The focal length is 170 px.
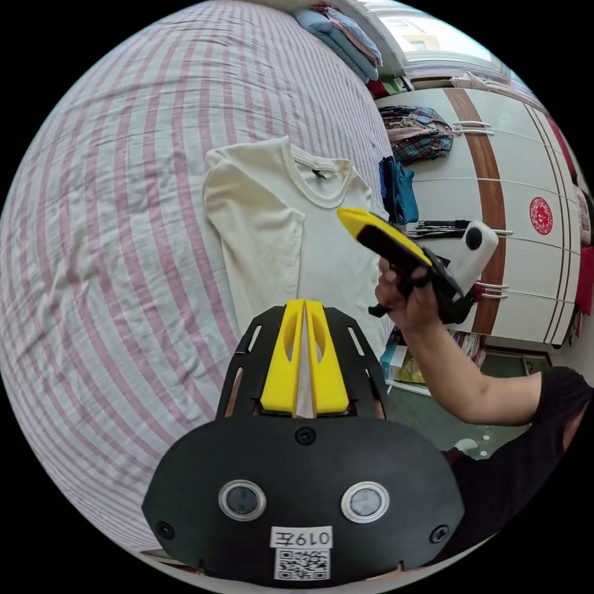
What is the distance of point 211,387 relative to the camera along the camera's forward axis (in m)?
0.196

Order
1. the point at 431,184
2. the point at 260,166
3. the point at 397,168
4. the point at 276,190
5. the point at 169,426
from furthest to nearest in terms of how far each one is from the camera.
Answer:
the point at 431,184
the point at 397,168
the point at 276,190
the point at 260,166
the point at 169,426

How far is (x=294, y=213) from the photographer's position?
0.258m

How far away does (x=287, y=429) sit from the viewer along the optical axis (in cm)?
4.8

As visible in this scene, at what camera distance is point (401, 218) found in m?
0.591

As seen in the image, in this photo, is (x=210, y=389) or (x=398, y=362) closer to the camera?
(x=210, y=389)

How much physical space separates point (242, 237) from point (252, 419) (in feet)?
0.645

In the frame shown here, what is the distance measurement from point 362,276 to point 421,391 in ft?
6.782

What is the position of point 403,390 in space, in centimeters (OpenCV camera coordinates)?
(129.6, 111.1, 178.4)

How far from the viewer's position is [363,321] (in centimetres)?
51.0

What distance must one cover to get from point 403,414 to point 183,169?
94.86 inches

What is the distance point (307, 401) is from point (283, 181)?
16.34 inches

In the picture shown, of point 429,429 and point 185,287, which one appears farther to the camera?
point 429,429

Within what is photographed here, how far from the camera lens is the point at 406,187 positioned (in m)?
0.639

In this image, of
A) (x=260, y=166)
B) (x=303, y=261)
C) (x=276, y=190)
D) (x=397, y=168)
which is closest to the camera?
(x=260, y=166)

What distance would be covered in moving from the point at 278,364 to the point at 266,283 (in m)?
0.166

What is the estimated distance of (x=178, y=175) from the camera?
13.7cm

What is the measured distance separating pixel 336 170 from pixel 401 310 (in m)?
0.338

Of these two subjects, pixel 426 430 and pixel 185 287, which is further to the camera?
pixel 426 430

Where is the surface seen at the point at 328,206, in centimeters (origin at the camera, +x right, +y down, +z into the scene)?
(6.0, -19.1, 32.0)

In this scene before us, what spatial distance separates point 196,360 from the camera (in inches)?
7.12

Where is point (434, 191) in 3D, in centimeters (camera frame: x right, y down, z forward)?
(117.0, -95.0, 105.9)

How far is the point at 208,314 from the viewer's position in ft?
0.619
